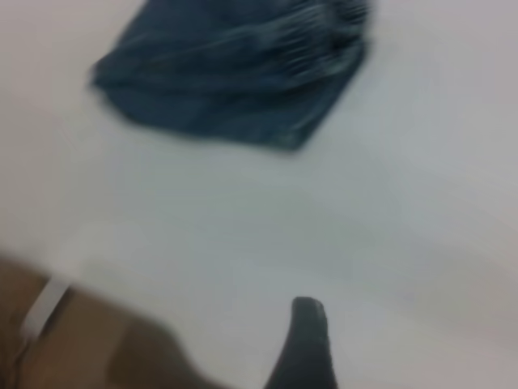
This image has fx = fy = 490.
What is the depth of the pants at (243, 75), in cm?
54.8
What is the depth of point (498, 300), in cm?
41.7
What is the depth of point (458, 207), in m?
0.462
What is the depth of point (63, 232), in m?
0.495
